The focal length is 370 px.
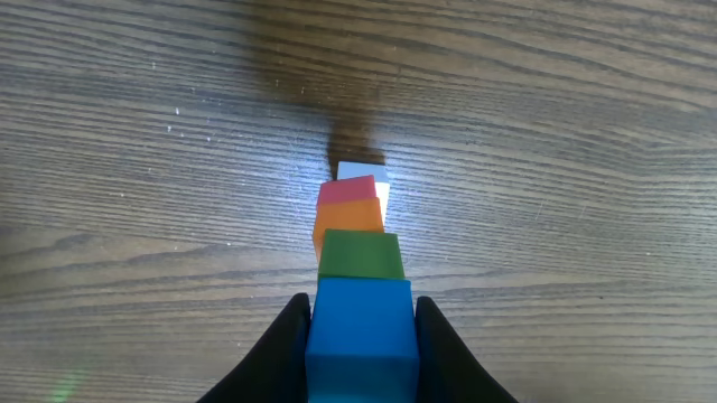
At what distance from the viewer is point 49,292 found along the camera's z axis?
9.20 inches

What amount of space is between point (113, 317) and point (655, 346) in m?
0.382

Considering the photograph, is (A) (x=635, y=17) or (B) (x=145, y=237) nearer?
(A) (x=635, y=17)

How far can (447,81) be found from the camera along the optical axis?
18.3cm

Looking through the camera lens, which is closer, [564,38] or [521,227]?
[564,38]

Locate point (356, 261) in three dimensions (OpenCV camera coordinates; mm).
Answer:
(0, 17, 110)

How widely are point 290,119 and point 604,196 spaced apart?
0.602 feet

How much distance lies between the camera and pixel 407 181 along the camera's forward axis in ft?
0.674

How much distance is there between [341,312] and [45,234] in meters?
0.220

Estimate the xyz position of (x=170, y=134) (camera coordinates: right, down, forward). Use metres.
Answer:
(-0.098, -0.037, 0.192)

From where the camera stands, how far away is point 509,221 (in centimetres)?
21.8

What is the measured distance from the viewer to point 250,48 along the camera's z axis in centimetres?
17.5

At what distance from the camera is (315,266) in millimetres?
229

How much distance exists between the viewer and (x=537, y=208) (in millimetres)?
214

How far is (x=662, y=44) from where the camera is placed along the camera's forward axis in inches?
7.04

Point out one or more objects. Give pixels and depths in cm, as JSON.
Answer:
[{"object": "tabletop", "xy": [136, 168], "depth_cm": 19.9}, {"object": "blue cube", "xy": [361, 326], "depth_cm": 8.6}]

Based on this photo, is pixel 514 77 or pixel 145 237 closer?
pixel 514 77

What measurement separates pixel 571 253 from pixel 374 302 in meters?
0.188
